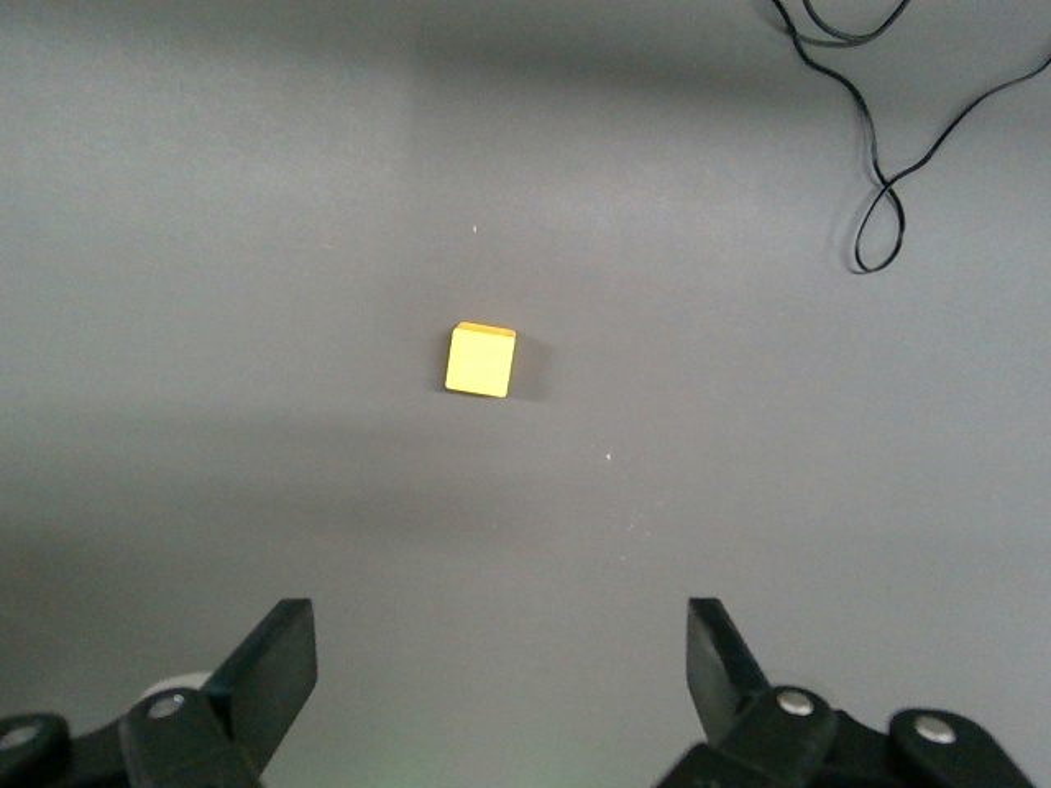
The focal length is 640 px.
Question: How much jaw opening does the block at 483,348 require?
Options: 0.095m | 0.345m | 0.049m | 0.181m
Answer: 0.049m

